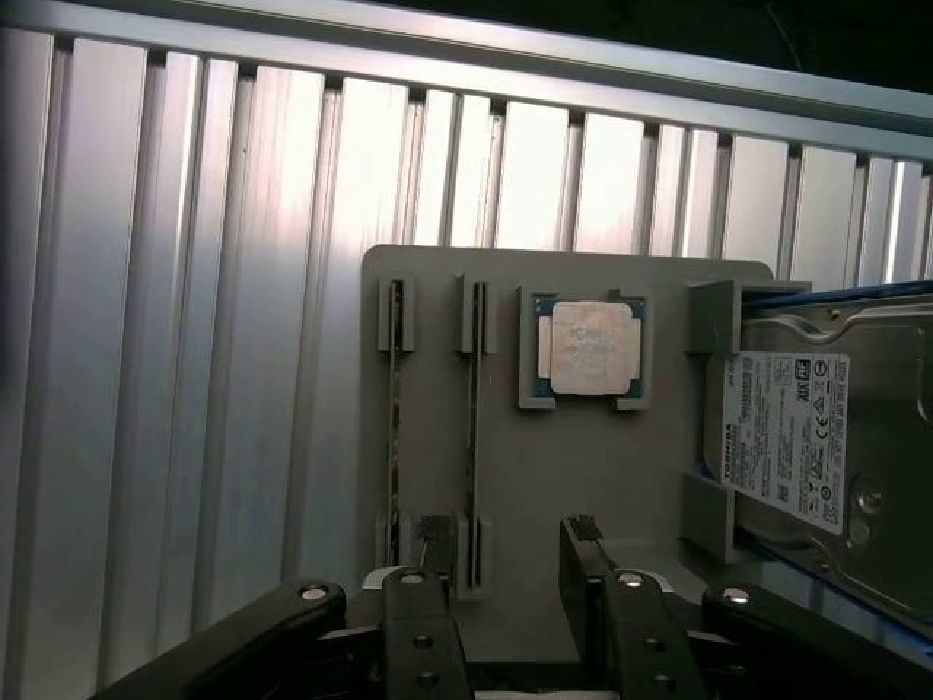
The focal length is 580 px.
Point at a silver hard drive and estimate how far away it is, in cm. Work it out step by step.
Position in the image: (817, 439)
Edge pixels: (818, 293), (818, 572)
Size in the image = 572 - 293 = 279 px
True size ≈ 10.2 cm
Depth = focal length * true size / size in the image = 580 * 10.2 / 279 = 21.2 cm
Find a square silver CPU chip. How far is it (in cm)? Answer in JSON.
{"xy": [591, 352], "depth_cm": 26.6}
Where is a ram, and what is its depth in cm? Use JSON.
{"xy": [474, 429], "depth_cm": 26.6}
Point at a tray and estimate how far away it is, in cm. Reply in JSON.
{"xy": [503, 483], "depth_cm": 27.5}
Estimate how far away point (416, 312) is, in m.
0.27
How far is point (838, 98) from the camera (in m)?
0.30
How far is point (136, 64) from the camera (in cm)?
26.5
